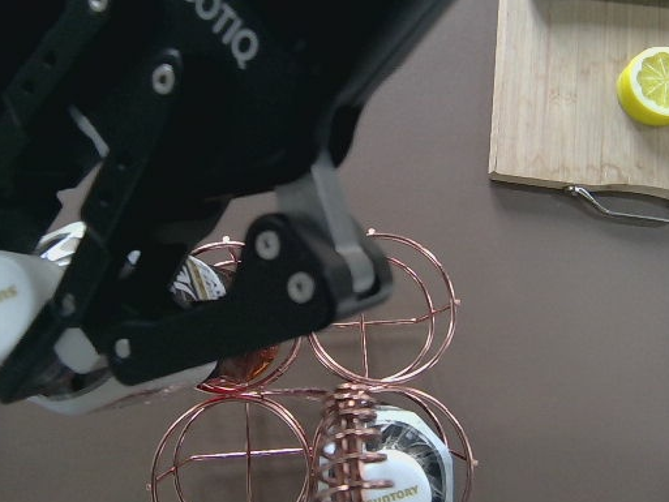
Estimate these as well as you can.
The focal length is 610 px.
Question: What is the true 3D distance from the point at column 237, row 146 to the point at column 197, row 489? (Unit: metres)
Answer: Around 0.382 m.

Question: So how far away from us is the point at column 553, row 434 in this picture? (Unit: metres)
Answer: Roughly 0.457 m from the viewpoint.

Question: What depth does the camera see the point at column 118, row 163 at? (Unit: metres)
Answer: 0.123 m.

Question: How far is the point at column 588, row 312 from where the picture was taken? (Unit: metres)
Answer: It's 0.478 m away.

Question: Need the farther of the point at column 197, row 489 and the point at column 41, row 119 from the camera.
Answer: The point at column 197, row 489 is deeper.

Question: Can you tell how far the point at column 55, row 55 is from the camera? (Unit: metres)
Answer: Roughly 0.125 m from the viewpoint.

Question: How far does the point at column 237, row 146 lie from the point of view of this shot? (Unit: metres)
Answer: Somewhere near 0.116 m.

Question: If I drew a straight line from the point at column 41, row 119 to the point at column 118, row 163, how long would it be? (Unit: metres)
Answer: About 0.027 m apart.

